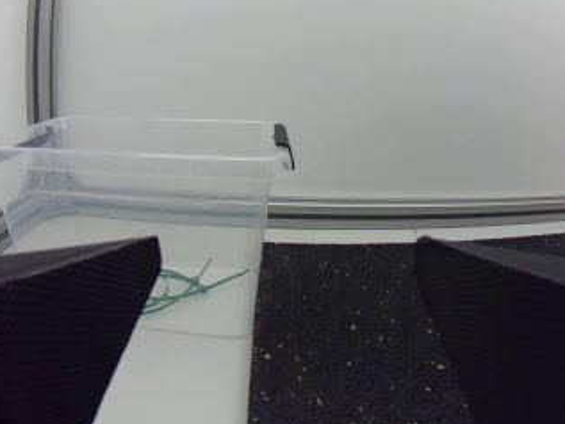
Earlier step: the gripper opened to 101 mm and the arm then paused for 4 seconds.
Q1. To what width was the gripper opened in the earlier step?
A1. 101 mm

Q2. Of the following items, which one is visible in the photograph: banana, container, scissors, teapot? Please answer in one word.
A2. Container

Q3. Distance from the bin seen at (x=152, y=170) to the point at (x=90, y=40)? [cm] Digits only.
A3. 41.5

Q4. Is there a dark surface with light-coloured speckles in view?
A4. Yes, there is.

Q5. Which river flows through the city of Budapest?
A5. The Danube flows through Budapest.

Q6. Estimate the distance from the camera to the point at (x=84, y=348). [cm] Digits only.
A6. 7.1

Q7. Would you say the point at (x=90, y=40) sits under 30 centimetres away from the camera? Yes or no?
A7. no

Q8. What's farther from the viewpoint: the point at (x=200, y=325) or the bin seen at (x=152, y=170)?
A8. point at (x=200, y=325)

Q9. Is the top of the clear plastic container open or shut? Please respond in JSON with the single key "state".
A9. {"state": "open"}

